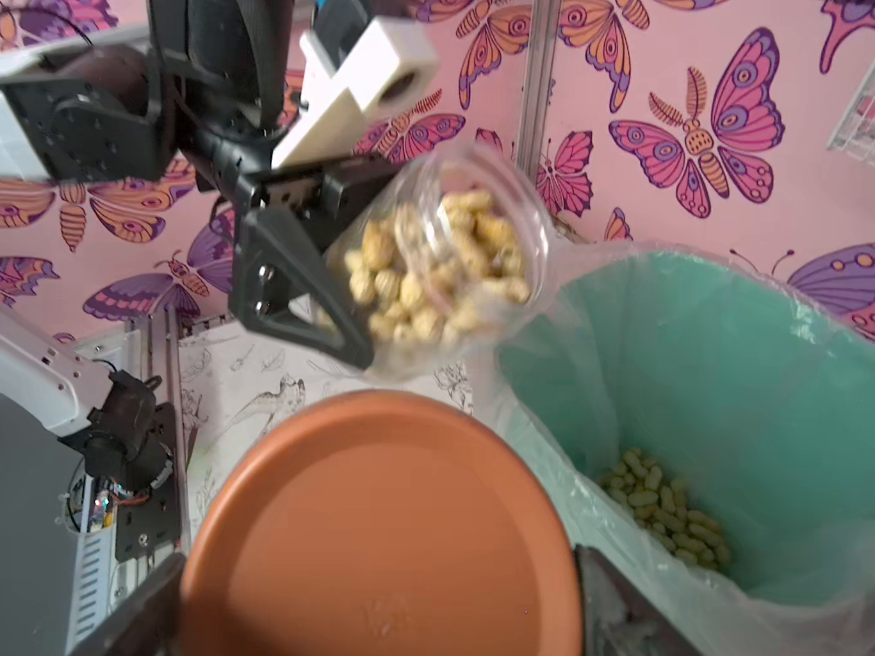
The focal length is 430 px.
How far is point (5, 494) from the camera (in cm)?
57.0
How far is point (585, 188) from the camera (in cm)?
77.2
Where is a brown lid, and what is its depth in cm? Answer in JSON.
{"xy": [380, 583], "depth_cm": 8.4}
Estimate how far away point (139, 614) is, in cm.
7.6
